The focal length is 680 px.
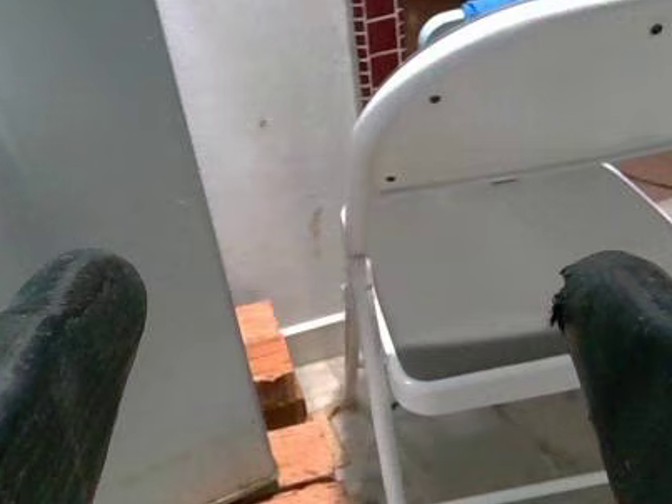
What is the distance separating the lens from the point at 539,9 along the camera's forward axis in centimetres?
41.2

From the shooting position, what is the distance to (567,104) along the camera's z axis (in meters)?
0.487

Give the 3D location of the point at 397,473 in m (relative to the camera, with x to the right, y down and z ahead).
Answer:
(0.064, 0.234, 0.714)

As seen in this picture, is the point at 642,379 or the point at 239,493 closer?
the point at 642,379

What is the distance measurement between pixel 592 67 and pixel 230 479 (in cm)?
55.4

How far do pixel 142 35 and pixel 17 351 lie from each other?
0.466m

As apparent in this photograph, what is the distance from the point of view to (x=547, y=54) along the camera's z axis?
438 millimetres

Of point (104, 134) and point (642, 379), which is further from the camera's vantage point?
point (104, 134)

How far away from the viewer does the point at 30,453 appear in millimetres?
63

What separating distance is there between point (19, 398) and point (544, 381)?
2.047 ft

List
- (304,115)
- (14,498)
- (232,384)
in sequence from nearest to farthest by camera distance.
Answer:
(14,498)
(232,384)
(304,115)

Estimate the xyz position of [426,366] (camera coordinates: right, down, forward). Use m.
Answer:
(0.085, 0.109, 0.643)

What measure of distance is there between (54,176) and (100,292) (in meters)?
0.464

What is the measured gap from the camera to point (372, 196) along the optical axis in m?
0.545

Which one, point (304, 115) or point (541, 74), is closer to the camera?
point (541, 74)

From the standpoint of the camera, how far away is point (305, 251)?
111.0cm

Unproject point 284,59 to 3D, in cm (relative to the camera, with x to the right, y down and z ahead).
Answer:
(-7.4, -27.2, 95.0)

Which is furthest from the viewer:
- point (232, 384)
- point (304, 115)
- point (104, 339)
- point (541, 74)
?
point (304, 115)

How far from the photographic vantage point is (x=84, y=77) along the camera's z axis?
0.483m

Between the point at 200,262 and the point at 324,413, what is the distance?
567 mm

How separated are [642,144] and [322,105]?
53.6cm

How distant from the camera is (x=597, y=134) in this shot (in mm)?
524

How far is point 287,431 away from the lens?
0.848 metres
